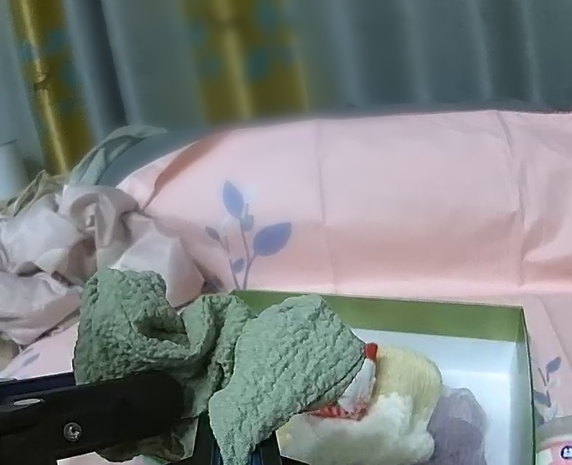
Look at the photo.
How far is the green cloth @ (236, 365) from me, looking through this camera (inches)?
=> 4.2 inches.
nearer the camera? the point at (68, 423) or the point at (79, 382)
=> The point at (68, 423).
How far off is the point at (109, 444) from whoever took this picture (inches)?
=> 3.9 inches.
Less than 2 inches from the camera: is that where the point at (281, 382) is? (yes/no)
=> No.
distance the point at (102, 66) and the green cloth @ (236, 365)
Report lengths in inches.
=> 41.0 inches.
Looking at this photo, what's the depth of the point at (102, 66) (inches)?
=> 37.6 inches.
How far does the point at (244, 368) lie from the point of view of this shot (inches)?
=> 4.1 inches.
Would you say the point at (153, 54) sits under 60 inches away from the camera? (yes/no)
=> Yes.
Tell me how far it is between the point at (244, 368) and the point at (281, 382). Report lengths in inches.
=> 0.4 inches.
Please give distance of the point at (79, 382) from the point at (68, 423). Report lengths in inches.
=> 1.1 inches.
